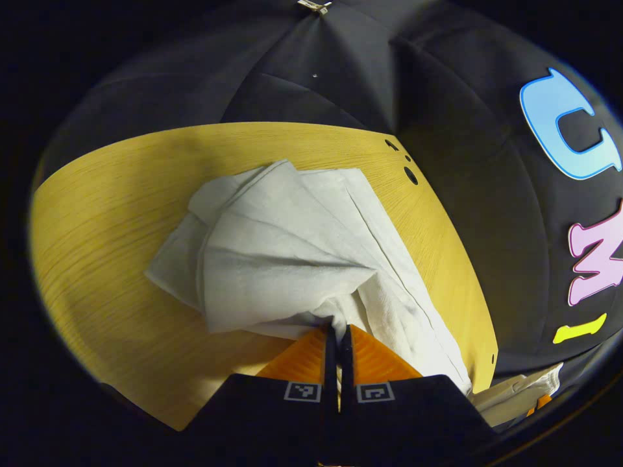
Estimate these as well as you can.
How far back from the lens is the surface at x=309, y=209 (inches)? 6.4 in
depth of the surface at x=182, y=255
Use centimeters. 10.1 cm
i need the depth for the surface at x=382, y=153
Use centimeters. 36.9 cm
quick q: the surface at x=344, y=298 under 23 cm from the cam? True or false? true
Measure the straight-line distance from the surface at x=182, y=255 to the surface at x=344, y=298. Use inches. 4.7 in
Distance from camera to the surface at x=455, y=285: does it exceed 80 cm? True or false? false
